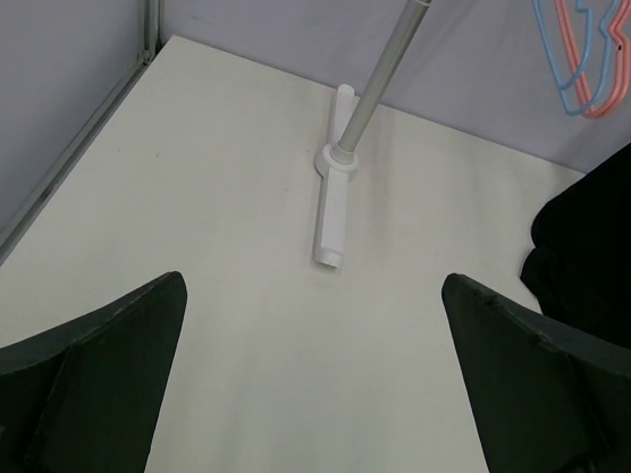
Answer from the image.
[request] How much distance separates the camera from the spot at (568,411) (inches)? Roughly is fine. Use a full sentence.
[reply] The camera sees the spot at (568,411) at a depth of 3 in.
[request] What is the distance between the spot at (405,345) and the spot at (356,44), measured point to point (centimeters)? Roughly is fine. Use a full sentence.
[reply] The direct distance between the spot at (405,345) and the spot at (356,44) works out to 48 cm.
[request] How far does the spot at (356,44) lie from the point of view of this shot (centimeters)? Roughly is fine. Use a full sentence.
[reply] Along the camera's viewing axis, the spot at (356,44) is 71 cm out.
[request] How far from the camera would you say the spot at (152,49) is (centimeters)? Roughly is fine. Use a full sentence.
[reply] From the lens, the spot at (152,49) is about 72 cm away.
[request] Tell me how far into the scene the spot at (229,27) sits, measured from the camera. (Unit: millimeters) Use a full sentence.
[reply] In camera coordinates, the spot at (229,27) has a depth of 712 mm.
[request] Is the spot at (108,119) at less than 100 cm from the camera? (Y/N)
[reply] Y
